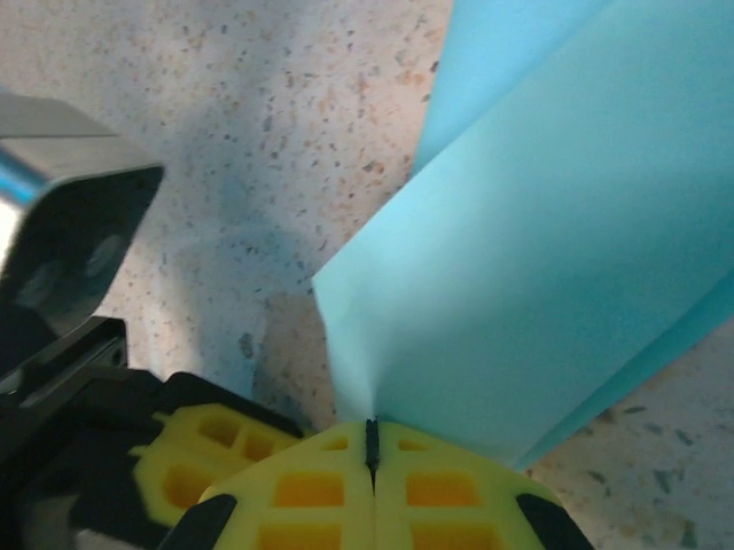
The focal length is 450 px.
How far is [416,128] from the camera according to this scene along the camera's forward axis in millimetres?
98

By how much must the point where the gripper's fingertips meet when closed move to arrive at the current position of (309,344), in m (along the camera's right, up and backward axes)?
(-0.018, 0.016, -0.036)

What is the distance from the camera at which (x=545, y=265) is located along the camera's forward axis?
7.5 centimetres

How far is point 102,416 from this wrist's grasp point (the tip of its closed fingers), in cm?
6.2

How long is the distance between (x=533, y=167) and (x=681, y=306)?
31 millimetres

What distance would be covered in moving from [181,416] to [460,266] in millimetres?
77

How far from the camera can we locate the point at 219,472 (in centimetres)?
9.8

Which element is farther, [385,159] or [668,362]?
[385,159]

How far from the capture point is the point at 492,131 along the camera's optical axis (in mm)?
79

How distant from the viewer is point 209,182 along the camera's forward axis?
0.515 feet

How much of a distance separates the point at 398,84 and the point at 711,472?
3.63 inches

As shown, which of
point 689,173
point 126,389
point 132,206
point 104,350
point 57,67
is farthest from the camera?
point 57,67

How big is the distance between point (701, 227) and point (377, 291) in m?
0.054

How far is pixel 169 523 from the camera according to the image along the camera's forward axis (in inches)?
3.26

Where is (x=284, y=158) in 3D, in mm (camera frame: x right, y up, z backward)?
(-24, 35, -128)

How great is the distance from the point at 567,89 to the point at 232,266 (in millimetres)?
115

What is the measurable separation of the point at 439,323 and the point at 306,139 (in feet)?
0.218

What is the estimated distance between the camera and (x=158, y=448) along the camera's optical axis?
0.319 ft

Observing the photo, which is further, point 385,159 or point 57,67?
point 57,67

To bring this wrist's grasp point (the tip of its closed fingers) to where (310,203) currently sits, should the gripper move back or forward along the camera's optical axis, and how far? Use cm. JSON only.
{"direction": "forward", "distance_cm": 3.0}

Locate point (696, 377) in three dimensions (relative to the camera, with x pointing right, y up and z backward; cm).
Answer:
(5.1, -1.5, -6.8)

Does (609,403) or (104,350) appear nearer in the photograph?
(609,403)

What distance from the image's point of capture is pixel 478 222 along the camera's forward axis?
0.080 metres

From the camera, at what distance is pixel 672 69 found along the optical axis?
63 millimetres

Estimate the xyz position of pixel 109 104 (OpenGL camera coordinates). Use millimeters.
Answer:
(-122, 82, -209)

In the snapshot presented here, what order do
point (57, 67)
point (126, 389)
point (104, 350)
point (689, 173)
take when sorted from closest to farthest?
point (689, 173), point (126, 389), point (104, 350), point (57, 67)

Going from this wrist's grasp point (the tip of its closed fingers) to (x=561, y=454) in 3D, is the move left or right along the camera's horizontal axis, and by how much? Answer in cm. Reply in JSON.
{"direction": "right", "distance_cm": 3.5}
